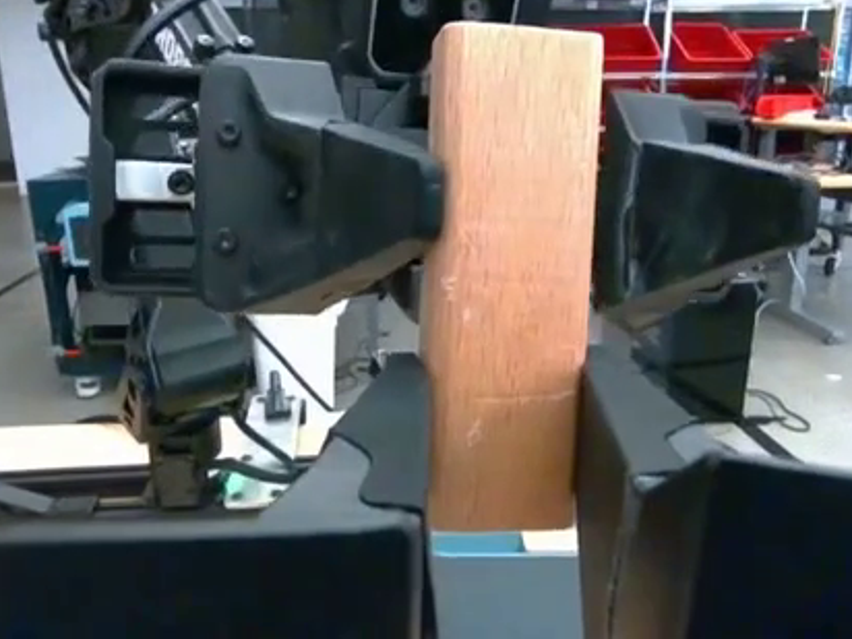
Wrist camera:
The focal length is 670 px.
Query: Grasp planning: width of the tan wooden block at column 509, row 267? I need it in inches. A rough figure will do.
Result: 1 inch
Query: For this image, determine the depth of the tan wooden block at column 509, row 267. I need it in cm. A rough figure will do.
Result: 10 centimeters
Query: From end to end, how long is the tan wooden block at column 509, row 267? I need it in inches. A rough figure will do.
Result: 3 inches
